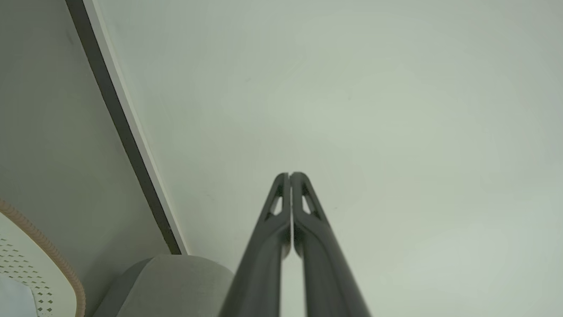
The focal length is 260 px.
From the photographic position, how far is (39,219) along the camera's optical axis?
0.487 metres

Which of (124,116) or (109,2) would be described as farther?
(124,116)

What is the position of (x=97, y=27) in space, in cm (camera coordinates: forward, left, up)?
(55.7, 40.4, 28.7)

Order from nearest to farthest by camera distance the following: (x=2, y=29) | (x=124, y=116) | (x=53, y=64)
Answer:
(x=2, y=29)
(x=53, y=64)
(x=124, y=116)

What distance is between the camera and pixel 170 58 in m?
0.593

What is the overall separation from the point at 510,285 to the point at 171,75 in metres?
1.374

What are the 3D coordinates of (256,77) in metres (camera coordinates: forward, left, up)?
(0.603, 0.056, 0.188)

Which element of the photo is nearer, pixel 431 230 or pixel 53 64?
pixel 53 64

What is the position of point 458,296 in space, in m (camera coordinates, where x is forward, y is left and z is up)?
(0.986, -0.703, -0.548)

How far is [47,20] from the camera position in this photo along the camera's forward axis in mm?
498

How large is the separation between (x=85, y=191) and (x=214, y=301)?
15.58 inches

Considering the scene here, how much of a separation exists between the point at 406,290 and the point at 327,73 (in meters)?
0.904

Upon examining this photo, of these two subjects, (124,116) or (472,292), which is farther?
(472,292)

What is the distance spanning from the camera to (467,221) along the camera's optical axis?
0.789 m

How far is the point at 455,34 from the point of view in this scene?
0.532 m

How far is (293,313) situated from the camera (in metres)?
1.098

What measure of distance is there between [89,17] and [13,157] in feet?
1.073

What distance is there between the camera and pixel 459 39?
1.760 feet

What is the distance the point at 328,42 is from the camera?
55.4 cm

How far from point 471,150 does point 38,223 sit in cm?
99.9

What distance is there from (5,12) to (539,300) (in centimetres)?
183.0

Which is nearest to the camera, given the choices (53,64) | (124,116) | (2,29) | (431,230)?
(2,29)

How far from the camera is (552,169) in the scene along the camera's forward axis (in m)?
0.673
